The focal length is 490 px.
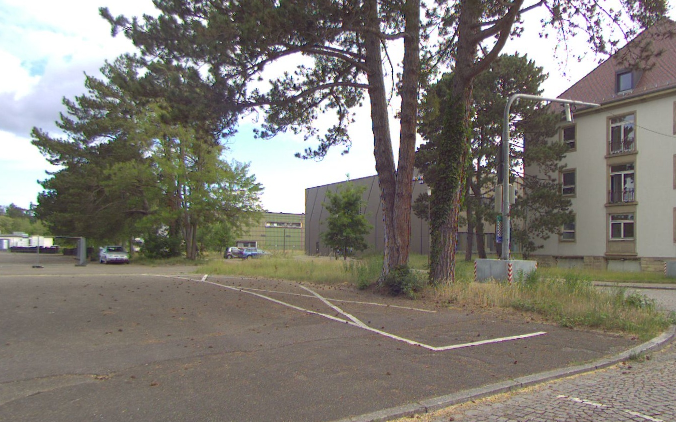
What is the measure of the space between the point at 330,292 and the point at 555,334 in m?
6.11

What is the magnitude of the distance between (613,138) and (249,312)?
37.9m

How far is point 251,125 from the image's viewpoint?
19711 mm

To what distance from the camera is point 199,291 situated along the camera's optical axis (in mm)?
11848

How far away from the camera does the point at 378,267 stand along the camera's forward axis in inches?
565

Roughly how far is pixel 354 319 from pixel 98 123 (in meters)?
41.5

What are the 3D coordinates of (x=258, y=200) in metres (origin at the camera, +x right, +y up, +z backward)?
(-6.47, 0.83, -40.36)

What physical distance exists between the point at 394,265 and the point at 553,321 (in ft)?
17.1

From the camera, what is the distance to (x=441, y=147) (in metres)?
14.0

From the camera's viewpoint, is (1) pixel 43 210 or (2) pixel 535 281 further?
(1) pixel 43 210

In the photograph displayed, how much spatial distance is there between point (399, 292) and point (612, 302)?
197 inches

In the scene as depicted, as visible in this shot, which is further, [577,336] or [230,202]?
[230,202]

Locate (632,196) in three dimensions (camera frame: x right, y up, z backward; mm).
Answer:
(21089, 994, -35165)

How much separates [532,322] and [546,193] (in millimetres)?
28455

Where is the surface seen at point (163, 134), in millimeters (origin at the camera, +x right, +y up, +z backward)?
(-16310, 6869, -46470)

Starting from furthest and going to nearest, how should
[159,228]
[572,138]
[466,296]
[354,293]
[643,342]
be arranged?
[159,228] > [572,138] > [354,293] > [466,296] > [643,342]

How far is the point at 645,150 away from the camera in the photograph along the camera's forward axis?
34614 mm

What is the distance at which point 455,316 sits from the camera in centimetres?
930

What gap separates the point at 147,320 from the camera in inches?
323

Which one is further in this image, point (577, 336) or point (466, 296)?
point (466, 296)

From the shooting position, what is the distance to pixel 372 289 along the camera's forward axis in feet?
43.1

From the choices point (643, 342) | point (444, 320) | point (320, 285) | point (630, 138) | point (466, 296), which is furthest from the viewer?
point (630, 138)

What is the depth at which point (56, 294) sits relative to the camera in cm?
1056
